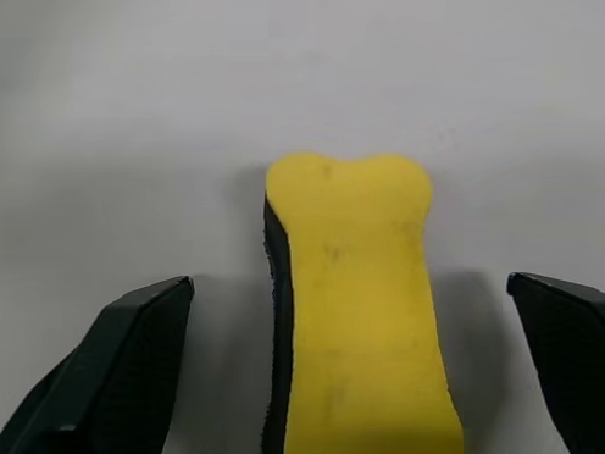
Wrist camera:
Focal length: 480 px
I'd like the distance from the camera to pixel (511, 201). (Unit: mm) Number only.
120

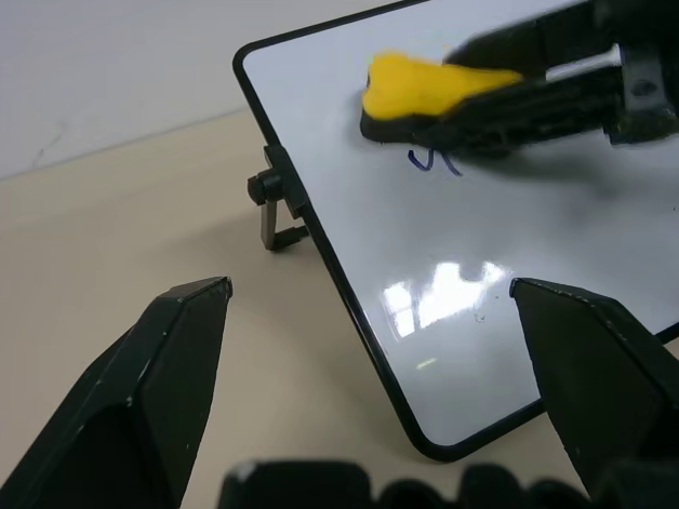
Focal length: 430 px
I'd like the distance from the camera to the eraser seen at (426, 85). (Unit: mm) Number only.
178

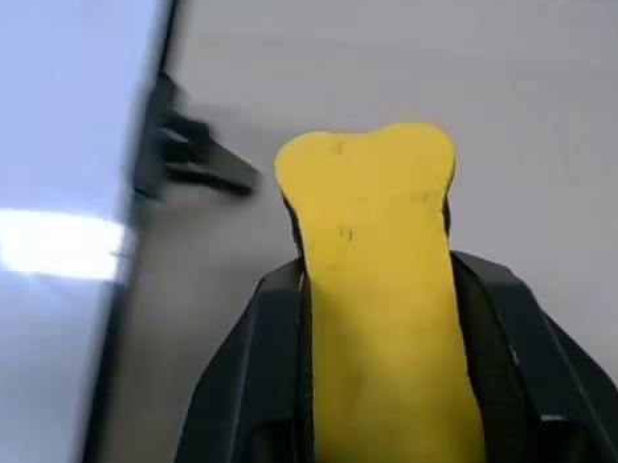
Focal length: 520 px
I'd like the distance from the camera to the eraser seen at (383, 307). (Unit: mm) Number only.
84

